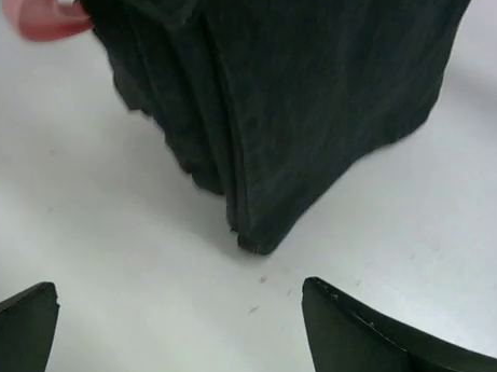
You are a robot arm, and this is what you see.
Looking at this frame, how far are the fingertips from the dark fabric at pixel (291,74) in mm? Just the number.
Answer:
131
